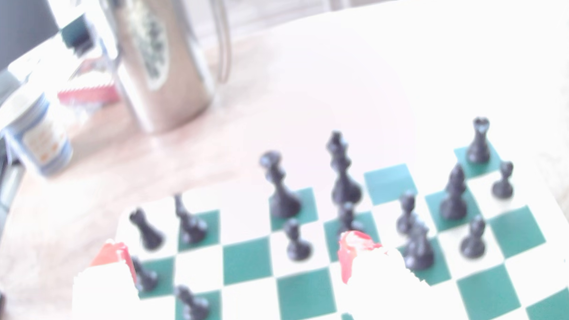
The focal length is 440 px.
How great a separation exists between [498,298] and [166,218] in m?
0.262

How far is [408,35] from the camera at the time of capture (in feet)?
1.562

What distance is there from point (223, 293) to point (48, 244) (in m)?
0.203

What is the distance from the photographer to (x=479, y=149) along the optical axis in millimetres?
302

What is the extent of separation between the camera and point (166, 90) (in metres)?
0.408

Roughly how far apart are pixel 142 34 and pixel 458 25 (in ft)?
1.199

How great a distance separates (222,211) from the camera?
338 millimetres

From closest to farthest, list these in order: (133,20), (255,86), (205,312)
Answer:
(205,312) → (133,20) → (255,86)

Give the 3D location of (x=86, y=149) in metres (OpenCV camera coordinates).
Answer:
(-0.232, -0.012, 0.456)

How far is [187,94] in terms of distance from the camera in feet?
1.395

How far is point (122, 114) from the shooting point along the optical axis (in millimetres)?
492

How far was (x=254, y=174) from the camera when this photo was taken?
36.0 cm

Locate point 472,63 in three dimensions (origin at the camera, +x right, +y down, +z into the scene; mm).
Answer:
(197, -103, 410)

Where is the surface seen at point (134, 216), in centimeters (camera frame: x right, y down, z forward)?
(-11.4, 4.3, 30.7)

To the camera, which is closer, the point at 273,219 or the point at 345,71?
the point at 273,219

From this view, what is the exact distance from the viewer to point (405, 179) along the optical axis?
0.317 meters

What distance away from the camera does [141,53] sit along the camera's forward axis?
0.375m

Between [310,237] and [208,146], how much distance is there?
15.3 cm

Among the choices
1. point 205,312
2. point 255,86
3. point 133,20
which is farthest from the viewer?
point 255,86

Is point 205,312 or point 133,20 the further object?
point 133,20

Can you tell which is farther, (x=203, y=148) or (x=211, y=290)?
(x=203, y=148)

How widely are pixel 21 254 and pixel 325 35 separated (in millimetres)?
440

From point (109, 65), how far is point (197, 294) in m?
0.239
